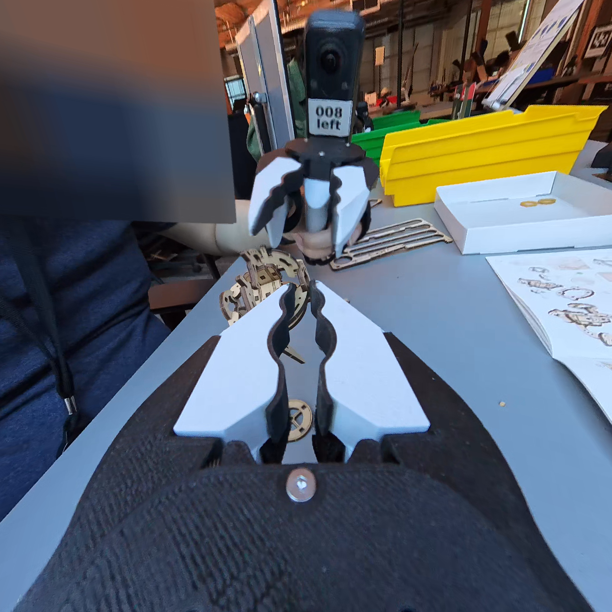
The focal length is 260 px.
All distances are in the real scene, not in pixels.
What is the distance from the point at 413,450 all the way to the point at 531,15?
320.04 inches

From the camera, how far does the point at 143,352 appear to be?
1.014 feet

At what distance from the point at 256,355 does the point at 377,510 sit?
0.173ft

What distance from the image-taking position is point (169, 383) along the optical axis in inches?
3.00

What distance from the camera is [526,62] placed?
2.623ft

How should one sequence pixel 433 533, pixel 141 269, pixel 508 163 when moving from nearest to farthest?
pixel 433 533, pixel 141 269, pixel 508 163

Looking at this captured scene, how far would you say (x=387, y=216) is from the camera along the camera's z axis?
457 mm

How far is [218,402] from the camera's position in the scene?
0.232 ft

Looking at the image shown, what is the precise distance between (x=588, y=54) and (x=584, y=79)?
86.04 inches

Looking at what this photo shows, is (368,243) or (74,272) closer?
(74,272)

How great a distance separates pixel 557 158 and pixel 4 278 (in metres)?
0.688

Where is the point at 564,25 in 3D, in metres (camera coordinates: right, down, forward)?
(0.680, -0.736, 0.675)

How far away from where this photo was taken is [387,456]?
6.1cm

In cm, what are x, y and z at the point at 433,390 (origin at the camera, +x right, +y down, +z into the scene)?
(3.6, 2.4, 7.4)

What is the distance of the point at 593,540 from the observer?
0.112 metres

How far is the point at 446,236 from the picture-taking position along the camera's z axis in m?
0.351

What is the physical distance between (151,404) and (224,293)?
83 mm

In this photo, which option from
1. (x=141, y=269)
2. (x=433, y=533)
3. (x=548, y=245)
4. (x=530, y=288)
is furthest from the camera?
(x=141, y=269)

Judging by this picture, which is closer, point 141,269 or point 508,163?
point 141,269

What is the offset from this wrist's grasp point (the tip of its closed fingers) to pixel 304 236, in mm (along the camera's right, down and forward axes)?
(0, -62, 122)

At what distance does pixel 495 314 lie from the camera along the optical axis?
0.226 m

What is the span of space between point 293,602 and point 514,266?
1.105ft

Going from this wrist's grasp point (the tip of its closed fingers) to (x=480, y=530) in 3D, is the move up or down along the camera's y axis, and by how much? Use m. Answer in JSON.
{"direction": "down", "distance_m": 0.052}

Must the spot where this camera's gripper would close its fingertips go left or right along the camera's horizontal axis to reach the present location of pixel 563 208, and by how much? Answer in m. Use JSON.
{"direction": "right", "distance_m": 0.362}

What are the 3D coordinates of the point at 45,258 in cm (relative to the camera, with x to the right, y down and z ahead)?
(-23.1, -4.3, 22.8)

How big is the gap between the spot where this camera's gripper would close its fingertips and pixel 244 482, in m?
0.114

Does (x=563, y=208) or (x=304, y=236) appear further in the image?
(x=563, y=208)
